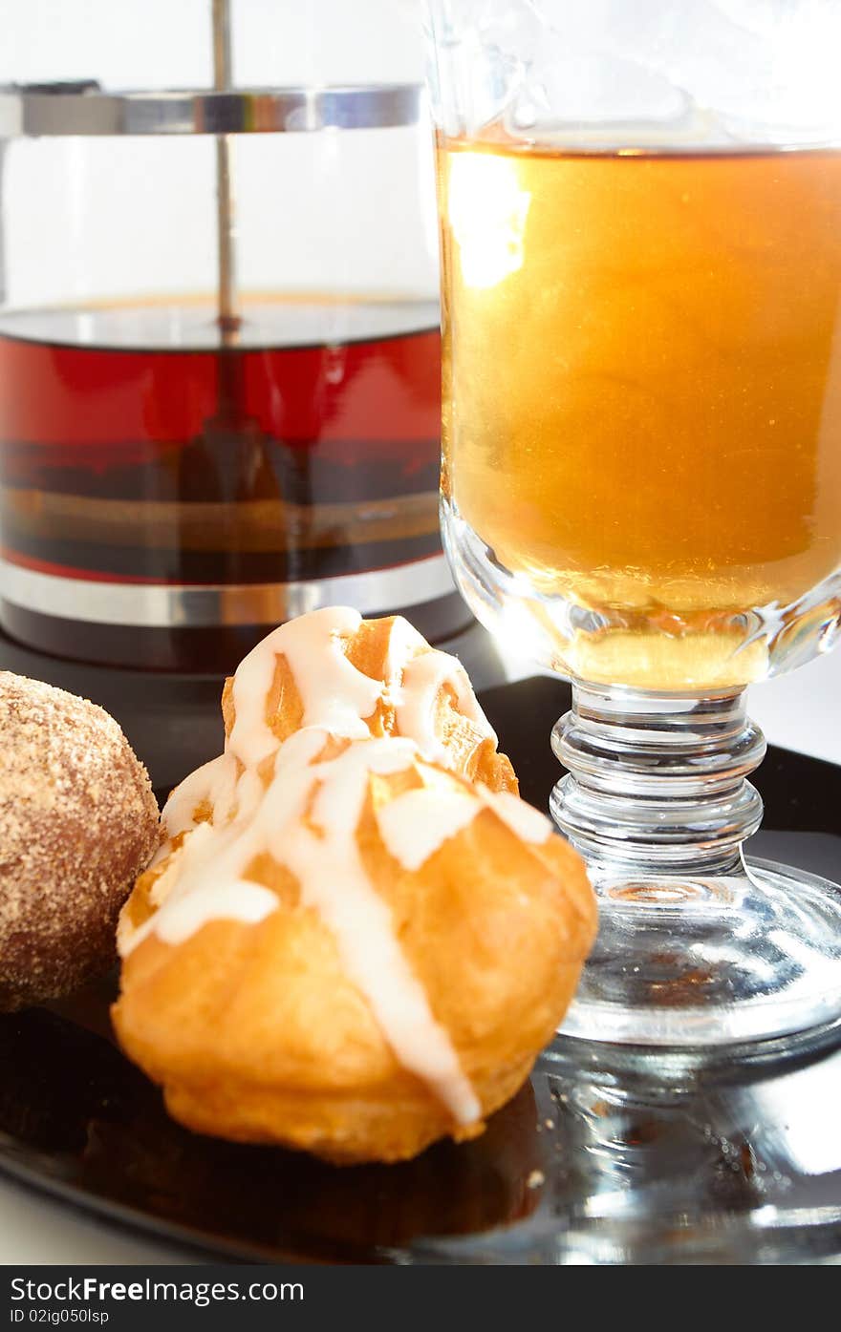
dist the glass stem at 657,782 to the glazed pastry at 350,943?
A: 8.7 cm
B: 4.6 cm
A
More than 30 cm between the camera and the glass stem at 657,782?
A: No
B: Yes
B
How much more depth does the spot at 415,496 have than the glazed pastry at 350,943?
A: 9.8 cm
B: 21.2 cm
B
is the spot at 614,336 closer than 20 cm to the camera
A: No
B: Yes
A
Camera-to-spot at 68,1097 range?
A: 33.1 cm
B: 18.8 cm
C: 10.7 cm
A
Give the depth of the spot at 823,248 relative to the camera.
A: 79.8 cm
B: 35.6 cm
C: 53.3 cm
B
